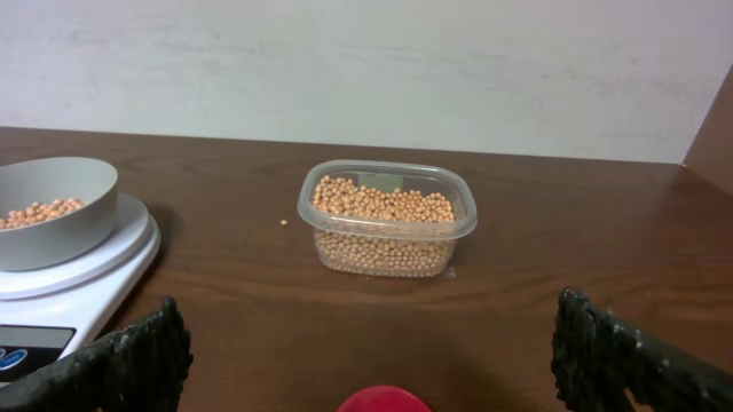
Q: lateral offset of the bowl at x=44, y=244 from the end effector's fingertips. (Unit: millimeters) 228 mm left
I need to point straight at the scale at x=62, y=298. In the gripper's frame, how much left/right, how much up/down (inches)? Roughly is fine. 9 in left; 4 in down
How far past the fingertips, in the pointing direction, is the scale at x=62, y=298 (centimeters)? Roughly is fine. 15 cm
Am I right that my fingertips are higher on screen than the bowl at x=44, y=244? no
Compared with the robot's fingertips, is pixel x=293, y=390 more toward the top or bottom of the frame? bottom
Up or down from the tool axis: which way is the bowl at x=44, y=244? down
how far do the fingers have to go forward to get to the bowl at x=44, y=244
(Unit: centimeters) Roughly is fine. 15 cm
